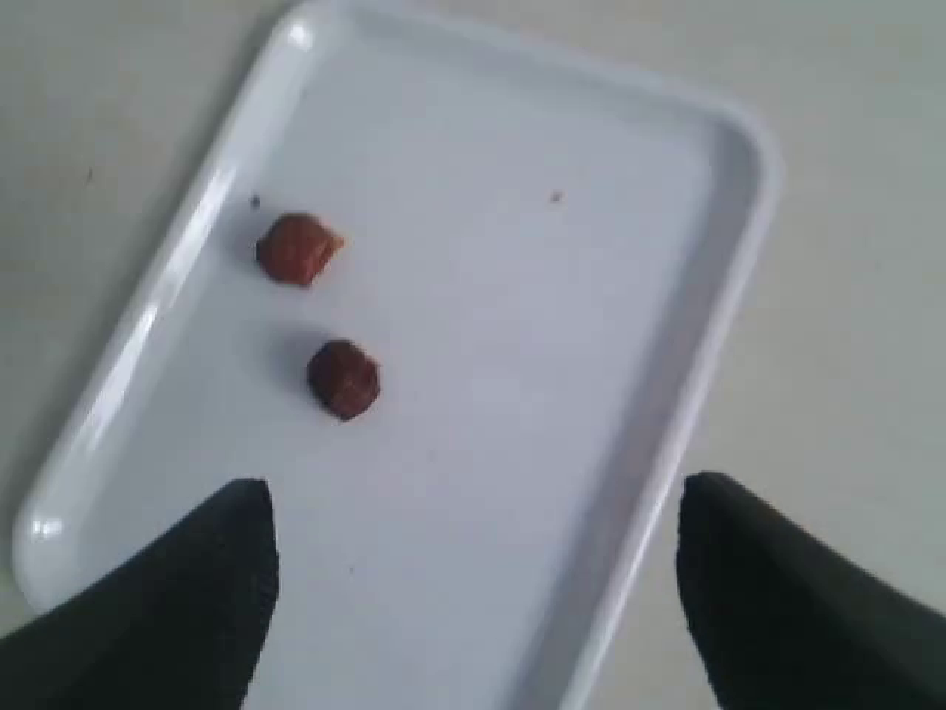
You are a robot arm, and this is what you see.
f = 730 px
my fingertips and the white tray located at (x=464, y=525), less than 6.5 centimeters apart? True or false?
=> False.
